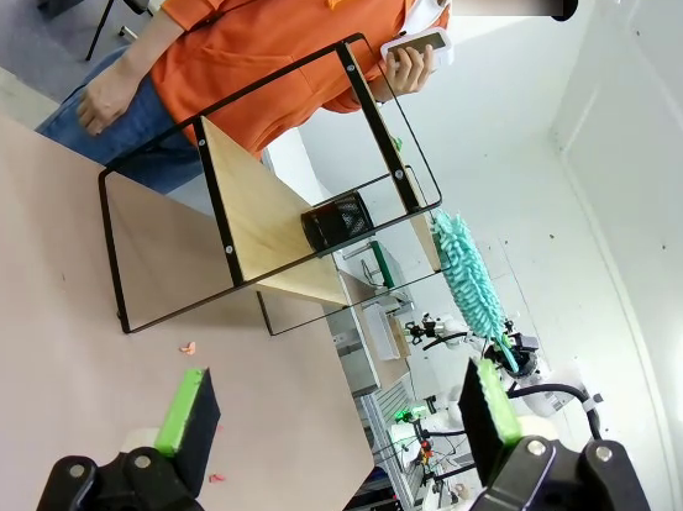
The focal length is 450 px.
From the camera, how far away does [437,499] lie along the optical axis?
83.68 inches

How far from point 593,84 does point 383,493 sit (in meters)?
2.606

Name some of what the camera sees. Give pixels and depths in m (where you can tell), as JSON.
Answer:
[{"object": "shelf", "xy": [251, 200], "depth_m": 0.506}, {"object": "duster", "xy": [467, 273], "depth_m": 0.784}, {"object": "phone", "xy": [415, 47]}]

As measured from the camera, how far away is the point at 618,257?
303.8cm

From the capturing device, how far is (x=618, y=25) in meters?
1.737

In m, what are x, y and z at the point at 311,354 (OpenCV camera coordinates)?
(-0.066, 0.226, 0.995)

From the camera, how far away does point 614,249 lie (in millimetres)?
3083

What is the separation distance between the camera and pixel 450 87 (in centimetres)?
235.4

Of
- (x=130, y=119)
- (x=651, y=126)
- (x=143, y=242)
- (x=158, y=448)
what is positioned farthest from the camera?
(x=651, y=126)

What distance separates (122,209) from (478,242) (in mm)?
3265

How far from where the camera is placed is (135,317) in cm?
47.2

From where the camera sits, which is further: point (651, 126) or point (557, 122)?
point (557, 122)

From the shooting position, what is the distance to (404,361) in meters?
2.548

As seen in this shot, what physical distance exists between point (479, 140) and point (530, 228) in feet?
2.877

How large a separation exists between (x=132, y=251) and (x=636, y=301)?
3590 mm

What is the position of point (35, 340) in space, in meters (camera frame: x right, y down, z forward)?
(-0.264, 0.075, 0.318)

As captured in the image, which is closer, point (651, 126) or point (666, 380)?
point (651, 126)

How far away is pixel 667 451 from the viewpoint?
2.897 meters
